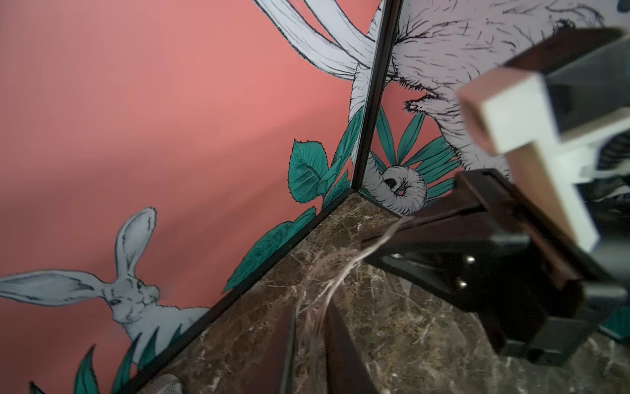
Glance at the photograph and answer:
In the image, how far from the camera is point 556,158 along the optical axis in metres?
0.092

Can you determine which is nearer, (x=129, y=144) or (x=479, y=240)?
(x=479, y=240)

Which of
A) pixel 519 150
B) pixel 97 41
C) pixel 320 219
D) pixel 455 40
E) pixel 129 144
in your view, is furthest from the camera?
pixel 320 219

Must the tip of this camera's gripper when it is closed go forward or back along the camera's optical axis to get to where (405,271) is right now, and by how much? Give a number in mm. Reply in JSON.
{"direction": "forward", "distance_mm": 61}

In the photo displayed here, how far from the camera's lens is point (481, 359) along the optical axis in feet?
1.410

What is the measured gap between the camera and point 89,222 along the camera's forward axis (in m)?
0.270

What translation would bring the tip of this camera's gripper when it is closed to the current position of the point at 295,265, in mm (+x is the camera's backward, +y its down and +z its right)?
(-472, 127, -36)

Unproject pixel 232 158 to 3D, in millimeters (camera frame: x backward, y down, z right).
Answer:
(-392, -55, -137)

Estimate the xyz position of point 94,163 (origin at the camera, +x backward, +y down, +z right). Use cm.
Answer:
(-25.1, -2.9, -24.5)

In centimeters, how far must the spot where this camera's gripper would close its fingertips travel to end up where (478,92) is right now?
11.8

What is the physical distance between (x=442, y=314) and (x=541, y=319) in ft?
1.523

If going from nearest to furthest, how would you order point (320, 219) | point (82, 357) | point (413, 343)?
point (413, 343)
point (82, 357)
point (320, 219)

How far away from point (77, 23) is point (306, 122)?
0.364 m

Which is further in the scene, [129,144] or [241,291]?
[241,291]

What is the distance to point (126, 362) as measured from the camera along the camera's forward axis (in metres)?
0.391

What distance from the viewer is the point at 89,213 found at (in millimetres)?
266

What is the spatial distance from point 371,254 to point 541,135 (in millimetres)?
106

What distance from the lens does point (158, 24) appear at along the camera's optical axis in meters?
0.246

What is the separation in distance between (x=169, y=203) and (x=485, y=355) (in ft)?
2.090

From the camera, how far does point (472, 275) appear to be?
13.3cm

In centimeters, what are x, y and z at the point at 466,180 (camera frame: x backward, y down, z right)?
(-15.7, -0.7, 11.2)

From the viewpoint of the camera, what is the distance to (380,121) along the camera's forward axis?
67.9 centimetres

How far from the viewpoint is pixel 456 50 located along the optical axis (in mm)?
482

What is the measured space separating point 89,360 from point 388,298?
1.797 feet

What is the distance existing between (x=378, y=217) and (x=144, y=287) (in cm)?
59.3

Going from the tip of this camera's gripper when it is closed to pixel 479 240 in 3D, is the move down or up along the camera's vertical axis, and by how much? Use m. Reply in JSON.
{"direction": "up", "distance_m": 0.026}
